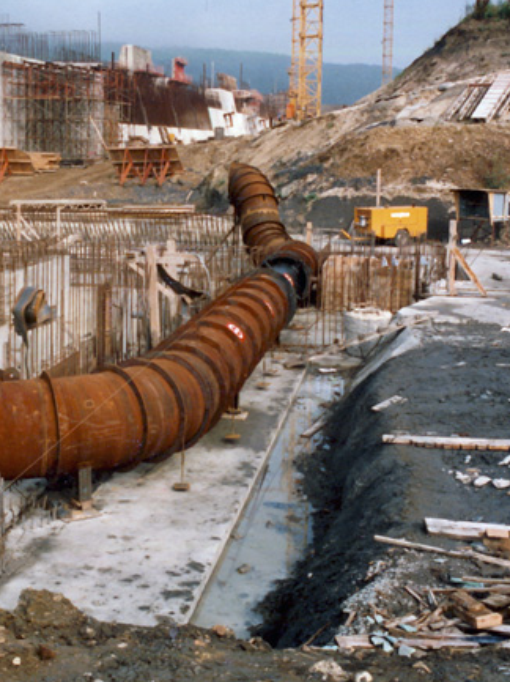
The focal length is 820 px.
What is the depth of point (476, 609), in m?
5.660
